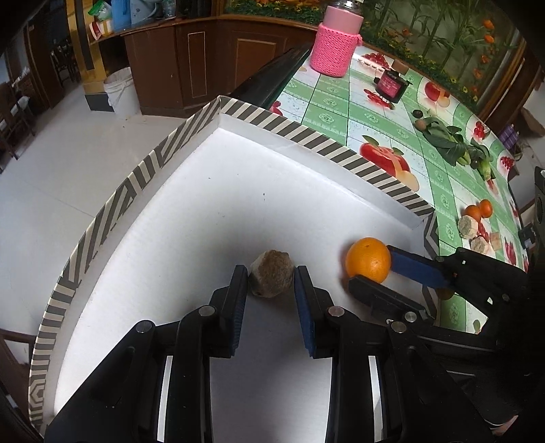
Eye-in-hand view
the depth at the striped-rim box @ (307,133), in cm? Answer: Maybe 16.5 centimeters.
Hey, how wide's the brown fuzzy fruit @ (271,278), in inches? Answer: Approximately 1.0 inches.
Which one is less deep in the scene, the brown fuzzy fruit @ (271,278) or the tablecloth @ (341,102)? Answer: The closer one is the brown fuzzy fruit.
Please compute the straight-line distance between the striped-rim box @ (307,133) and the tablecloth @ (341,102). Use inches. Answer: Around 6.8 inches.
